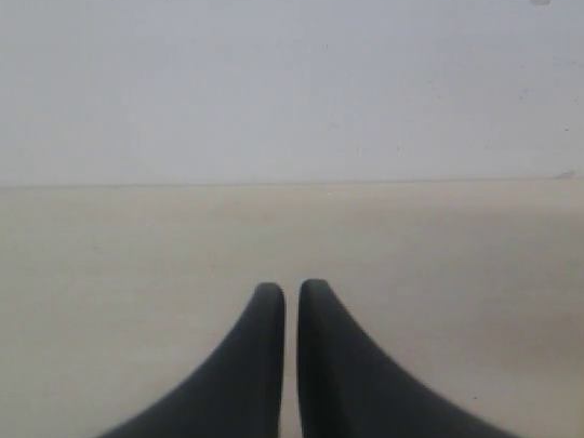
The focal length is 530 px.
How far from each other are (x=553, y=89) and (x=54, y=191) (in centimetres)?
63.8

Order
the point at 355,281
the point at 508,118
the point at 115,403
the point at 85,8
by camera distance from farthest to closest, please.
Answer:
the point at 508,118 > the point at 85,8 > the point at 355,281 > the point at 115,403

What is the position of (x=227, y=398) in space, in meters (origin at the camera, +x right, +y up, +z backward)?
(-0.008, -0.023, -0.070)

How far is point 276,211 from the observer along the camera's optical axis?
2.084ft

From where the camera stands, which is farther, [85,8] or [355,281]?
[85,8]

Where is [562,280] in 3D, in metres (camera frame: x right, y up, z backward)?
(0.243, -0.055, -0.484)

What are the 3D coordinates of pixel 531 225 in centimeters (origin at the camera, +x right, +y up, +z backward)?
(26.2, -0.7, -58.7)

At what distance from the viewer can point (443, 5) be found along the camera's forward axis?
1.934 feet

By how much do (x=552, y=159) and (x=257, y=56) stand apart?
0.400m

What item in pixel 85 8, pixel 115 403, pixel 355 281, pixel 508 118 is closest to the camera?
pixel 115 403

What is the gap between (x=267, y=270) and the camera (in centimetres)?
51.4

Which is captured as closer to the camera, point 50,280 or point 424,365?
point 424,365

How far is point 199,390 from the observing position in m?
0.073

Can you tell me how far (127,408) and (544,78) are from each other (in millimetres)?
574

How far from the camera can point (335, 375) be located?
0.255 ft

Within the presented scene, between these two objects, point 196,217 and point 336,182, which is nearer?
point 196,217

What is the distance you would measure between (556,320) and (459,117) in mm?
307

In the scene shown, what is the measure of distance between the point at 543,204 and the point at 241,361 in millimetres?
628

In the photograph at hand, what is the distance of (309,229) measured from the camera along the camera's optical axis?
59.2 centimetres

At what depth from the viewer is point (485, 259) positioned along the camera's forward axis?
0.522m

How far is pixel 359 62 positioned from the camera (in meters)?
0.625

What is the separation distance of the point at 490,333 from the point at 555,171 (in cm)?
36.8

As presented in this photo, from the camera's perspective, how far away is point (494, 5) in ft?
1.934
